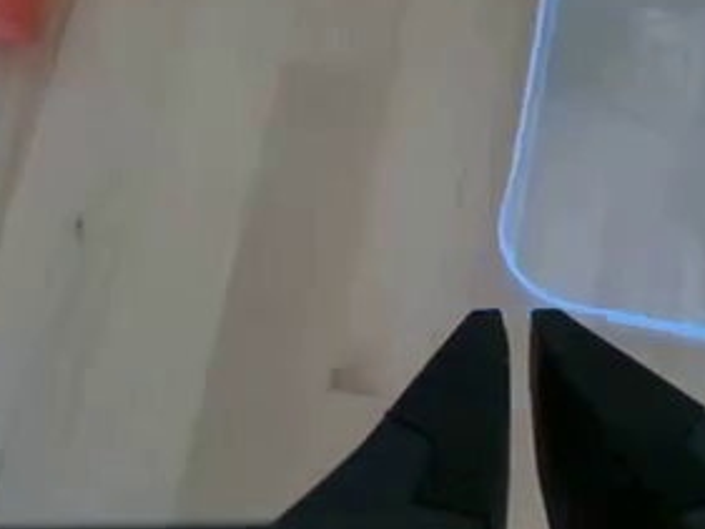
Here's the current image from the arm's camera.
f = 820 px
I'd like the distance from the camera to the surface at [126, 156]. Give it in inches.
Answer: 13.7 inches
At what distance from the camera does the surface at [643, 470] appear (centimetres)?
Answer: 6.4 centimetres
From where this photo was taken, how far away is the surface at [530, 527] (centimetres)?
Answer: 30.3 centimetres
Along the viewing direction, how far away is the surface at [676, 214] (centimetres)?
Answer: 32.0 centimetres
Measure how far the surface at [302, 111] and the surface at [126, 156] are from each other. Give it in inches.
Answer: 2.9 inches
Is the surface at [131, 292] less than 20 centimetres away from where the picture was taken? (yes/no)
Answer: no
